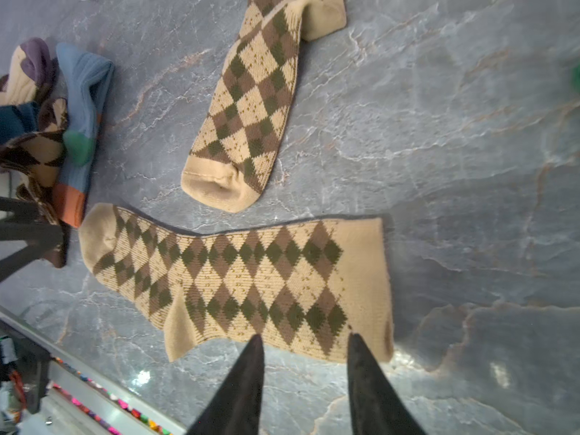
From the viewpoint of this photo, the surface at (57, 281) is 32.7 centimeters away.
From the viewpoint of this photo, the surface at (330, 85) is 15.7 centimeters away.
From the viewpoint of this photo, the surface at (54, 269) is 33.3 centimeters away.
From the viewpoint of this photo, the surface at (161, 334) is 22.9 centimeters away.
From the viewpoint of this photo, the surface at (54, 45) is 36.2 centimeters away.
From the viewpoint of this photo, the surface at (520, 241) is 10.9 centimeters away.
